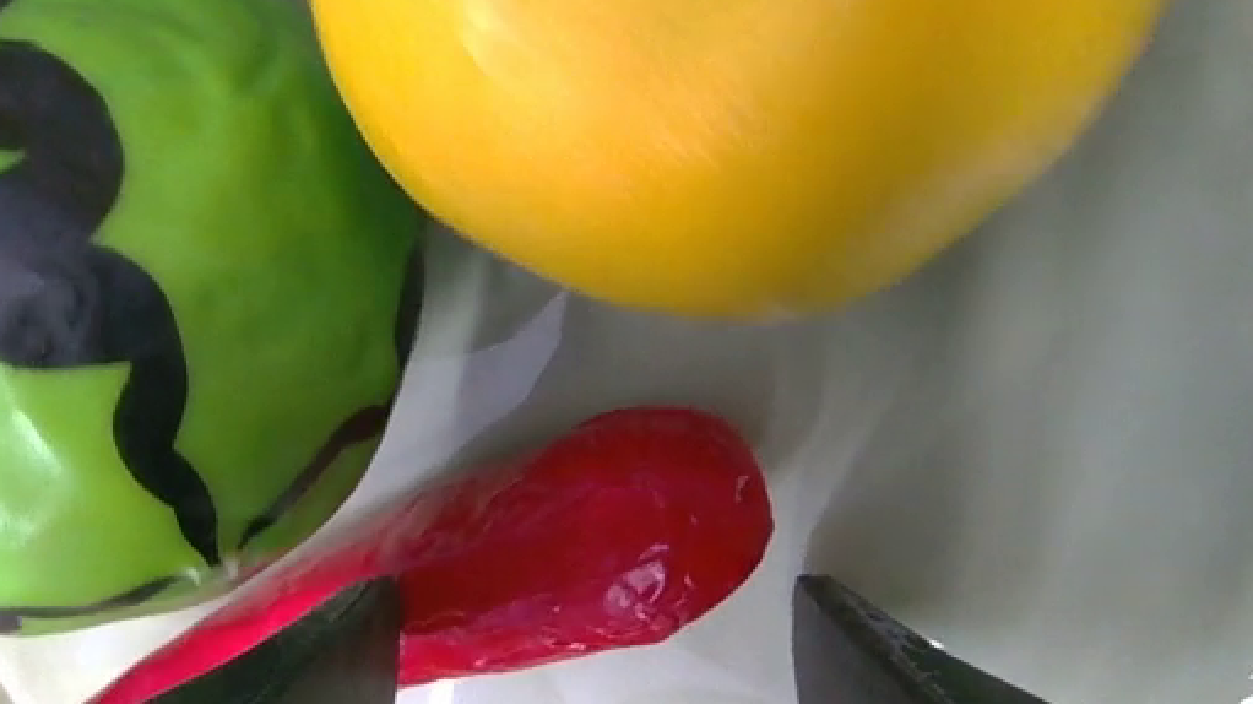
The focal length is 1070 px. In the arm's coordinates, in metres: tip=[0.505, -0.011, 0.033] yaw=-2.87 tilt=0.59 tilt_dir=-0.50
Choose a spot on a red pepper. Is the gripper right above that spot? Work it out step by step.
Red pepper: at (572, 550)
Where the gripper would land: (593, 606)
Offset right in the picture ≈ 0.003 m
Offset up in the picture ≈ 0.015 m
Picture right, in the arm's axes = (cos(yaw), sin(yaw)) = (cos(-2.87), sin(-2.87)) = (-0.963, -0.268)
Picture up, in the arm's axes = (-sin(yaw), cos(yaw)) = (0.268, -0.963)
Move = offset right * picture right + offset up * picture up = 0.003 * (-0.963, -0.268) + 0.015 * (0.268, -0.963) = (0.001, -0.015) m
Target = tip + move = (0.505, -0.011) + (0.001, -0.015) = (0.506, -0.026) m
Length of the move = sqrt(0.001^2 + (-0.015)^2) = 0.015 m
Lined up (within 0.02 m)? 0.015 < 0.02, so yes
